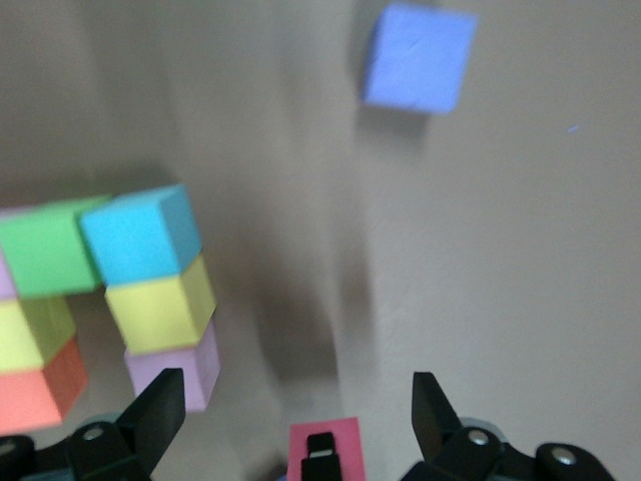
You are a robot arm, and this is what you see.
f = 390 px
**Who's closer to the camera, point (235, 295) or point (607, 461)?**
point (235, 295)

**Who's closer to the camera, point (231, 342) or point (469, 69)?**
point (469, 69)

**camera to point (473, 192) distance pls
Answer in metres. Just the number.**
0.343

